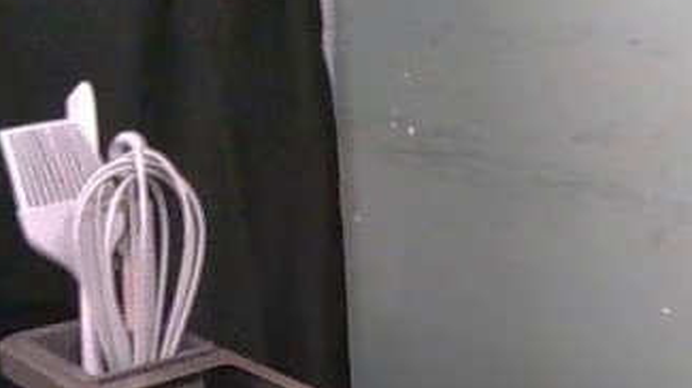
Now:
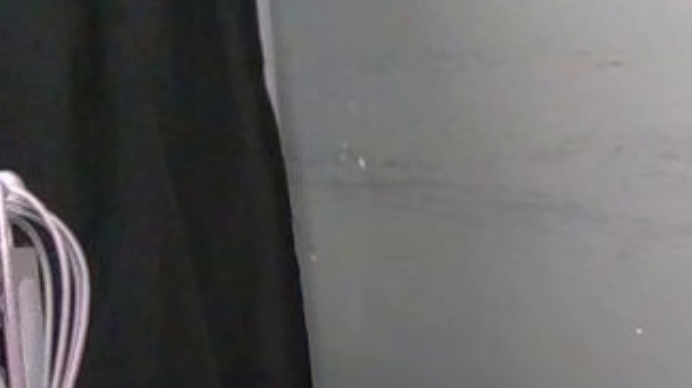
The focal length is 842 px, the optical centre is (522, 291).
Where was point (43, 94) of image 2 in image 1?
[116, 45]
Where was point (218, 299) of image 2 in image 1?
[265, 251]
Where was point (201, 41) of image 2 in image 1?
[265, 3]
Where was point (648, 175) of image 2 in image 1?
[686, 163]
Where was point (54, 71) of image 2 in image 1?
[127, 24]
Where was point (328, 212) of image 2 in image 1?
[375, 174]
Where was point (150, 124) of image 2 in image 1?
[212, 80]
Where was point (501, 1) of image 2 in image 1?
out of view
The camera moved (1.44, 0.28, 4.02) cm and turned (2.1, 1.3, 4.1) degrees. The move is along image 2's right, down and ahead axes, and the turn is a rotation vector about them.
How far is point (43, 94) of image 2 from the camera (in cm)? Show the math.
Match in image 1: (116, 45)
Lens distortion: small
With the camera's turn undone = (116, 45) rotated by (-2.1, -1.3, -4.1) degrees = (81, 106)
Disparity in x = 81 - 43 = 38 px
Pixels from centre = 81 - 522 = -441 px
Depth = (focal length * move right - pixels from centre * move ahead) / disparity = (842 * 1.44 - (-441) * 4.02) / 38 = (1212.48 - (-1772.82)) / 38 = 2985.3 / 38 = 78.6 cm
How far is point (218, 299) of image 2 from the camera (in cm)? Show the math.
Match in image 1: (265, 251)
Lens distortion: small
With the camera's turn undone = (265, 251) rotated by (-2.1, -1.3, -4.1) degrees = (243, 301)
Disparity in x = 243 - 218 = 25 px
Pixels from centre = 243 - 522 = -279 px
Depth = (focal length * move right - pixels from centre * move ahead) / disparity = (842 * 1.44 - (-279) * 4.02) / 25 = (1212.48 - (-1121.58)) / 25 = 2334.06 / 25 = 93.4 cm
